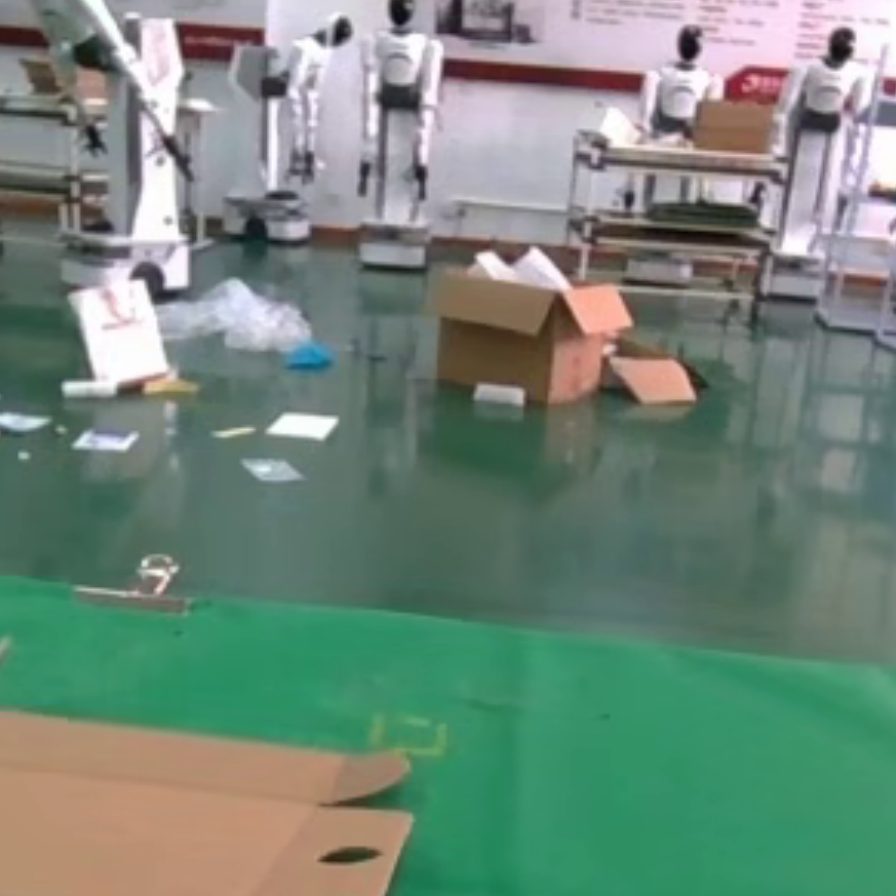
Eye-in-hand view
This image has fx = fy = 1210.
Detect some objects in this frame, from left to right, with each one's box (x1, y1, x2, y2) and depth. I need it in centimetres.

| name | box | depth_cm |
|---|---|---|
| clear plastic bag | [157, 280, 311, 351] | 481.2 |
| humanoid robot | [225, 15, 354, 243] | 576.5 |
| open cardboard box | [431, 271, 631, 403] | 416.2 |
| metal cart | [567, 132, 788, 323] | 572.5 |
| humanoid robot | [640, 25, 724, 206] | 539.9 |
| humanoid robot | [776, 28, 865, 259] | 519.1 |

